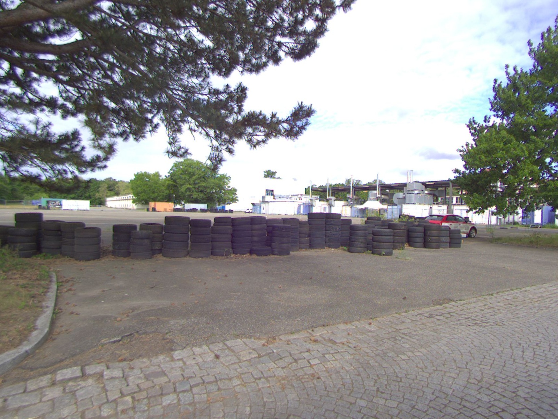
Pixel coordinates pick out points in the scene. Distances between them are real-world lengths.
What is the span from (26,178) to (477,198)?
19574 millimetres

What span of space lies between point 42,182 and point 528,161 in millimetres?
20865

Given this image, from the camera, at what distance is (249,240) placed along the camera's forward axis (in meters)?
11.2

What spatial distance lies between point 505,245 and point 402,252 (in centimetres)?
891

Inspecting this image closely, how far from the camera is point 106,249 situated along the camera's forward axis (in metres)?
10.4

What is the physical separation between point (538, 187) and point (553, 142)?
225 centimetres

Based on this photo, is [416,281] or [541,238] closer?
[416,281]

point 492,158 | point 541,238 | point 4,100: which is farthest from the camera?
point 541,238

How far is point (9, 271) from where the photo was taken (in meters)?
5.85

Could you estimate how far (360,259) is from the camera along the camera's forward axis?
32.3 ft

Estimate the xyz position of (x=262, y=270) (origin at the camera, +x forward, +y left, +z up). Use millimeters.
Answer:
(7994, 384, -1356)

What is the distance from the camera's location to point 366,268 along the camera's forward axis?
853 cm

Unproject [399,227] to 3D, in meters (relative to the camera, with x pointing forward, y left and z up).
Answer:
(13.56, -4.73, -0.67)

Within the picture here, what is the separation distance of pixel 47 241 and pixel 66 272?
3077 millimetres

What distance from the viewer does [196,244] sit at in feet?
32.9

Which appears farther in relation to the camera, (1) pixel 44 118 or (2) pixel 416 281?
(1) pixel 44 118

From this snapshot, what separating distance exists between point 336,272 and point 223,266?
2.70 m

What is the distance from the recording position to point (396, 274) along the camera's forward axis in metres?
7.97

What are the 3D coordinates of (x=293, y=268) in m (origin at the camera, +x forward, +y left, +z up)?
(8.33, -0.33, -1.37)

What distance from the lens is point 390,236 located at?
11432 mm

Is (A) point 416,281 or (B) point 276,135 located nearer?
(B) point 276,135

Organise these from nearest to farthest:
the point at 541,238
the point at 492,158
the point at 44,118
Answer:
the point at 44,118, the point at 492,158, the point at 541,238

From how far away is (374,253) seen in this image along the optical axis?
36.9 ft
